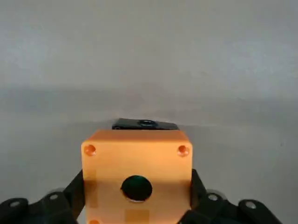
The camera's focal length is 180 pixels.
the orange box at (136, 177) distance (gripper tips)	30 mm
